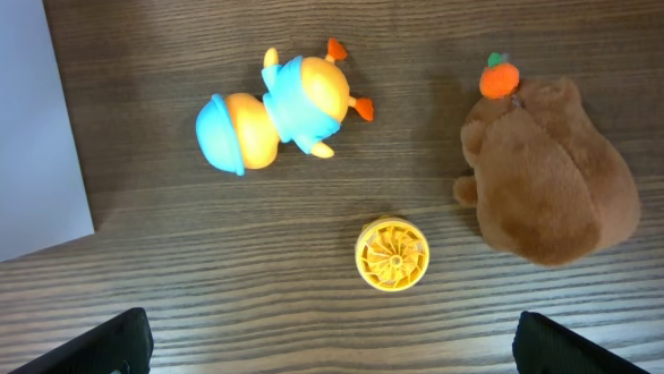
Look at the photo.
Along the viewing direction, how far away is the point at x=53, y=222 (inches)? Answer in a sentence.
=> In this image, the depth of the point at x=53, y=222 is roughly 10.6 inches.
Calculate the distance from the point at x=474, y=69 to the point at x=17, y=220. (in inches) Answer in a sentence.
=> The straight-line distance between the point at x=474, y=69 and the point at x=17, y=220 is 13.1 inches.
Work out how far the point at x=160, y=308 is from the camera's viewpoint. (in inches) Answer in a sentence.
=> The range from the camera to the point at x=160, y=308 is 11.0 inches.
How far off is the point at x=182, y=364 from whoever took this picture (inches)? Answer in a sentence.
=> The range from the camera to the point at x=182, y=364 is 11.1 inches.
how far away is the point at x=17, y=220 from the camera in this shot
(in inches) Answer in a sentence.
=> The picture puts the point at x=17, y=220 at a depth of 9.6 inches.
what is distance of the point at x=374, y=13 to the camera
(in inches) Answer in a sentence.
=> In camera coordinates, the point at x=374, y=13 has a depth of 10.4 inches.
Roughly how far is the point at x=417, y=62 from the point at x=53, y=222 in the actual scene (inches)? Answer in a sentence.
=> The segment joining the point at x=417, y=62 and the point at x=53, y=222 has a length of 11.4 inches.
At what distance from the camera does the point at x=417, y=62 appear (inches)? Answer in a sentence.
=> The point at x=417, y=62 lies at roughly 10.5 inches from the camera.
